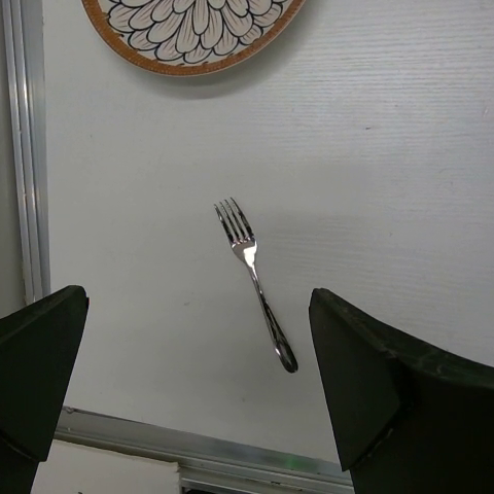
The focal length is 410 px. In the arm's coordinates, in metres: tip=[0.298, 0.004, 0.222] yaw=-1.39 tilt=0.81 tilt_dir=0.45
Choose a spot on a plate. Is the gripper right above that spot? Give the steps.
Plate: pixel (167, 36)
Spot straight below the gripper: (270, 244)
Gap right in the image ≈ -0.091 m
Gap up in the image ≈ 0.179 m
Image right, in the arm's axes = (cos(yaw), sin(yaw)) = (cos(-1.39), sin(-1.39)) = (0.180, -0.984)
Image up, in the arm's axes = (-sin(yaw), cos(yaw)) = (0.984, 0.180)
Move = gap right × image right + gap up × image up = -0.091 × (0.180, -0.984) + 0.179 × (0.984, 0.180) = (0.160, 0.122) m
Goal = tip + move = (0.298, 0.004) + (0.160, 0.122) = (0.458, 0.126) m
Length of the move = √(0.160² + 0.122²) = 0.201 m
Lined up (within 0.02 m)? 0.201 ≥ 0.02, so no
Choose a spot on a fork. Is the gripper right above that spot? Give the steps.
Fork: pixel (240, 234)
Spot straight below the gripper: (270, 244)
Gap right in the image ≈ -0.027 m
Gap up in the image ≈ 0.008 m
Image right, in the arm's axes = (cos(yaw), sin(yaw)) = (cos(-1.39), sin(-1.39)) = (0.180, -0.984)
Image up, in the arm's axes = (-sin(yaw), cos(yaw)) = (0.984, 0.180)
Move = gap right × image right + gap up × image up = -0.027 × (0.180, -0.984) + 0.008 × (0.984, 0.180) = (0.003, 0.028) m
Goal = tip + move = (0.298, 0.004) + (0.003, 0.028) = (0.301, 0.032) m
Length of the move = √(0.003² + 0.028²) = 0.028 m
Lined up (within 0.02 m)? 0.028 ≥ 0.02, so no
